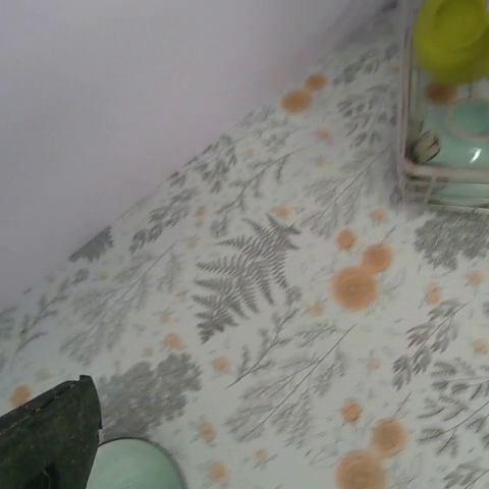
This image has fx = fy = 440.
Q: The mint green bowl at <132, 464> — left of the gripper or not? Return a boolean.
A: true
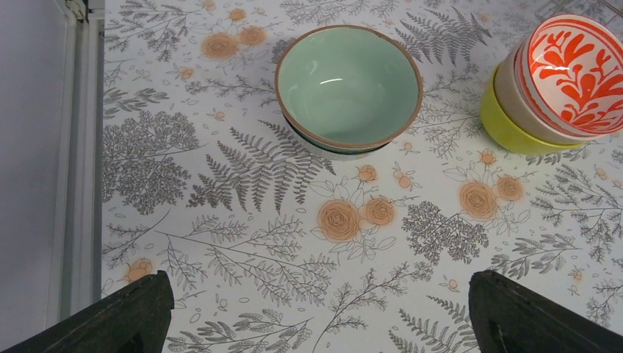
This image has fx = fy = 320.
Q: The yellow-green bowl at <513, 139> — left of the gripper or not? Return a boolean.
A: false
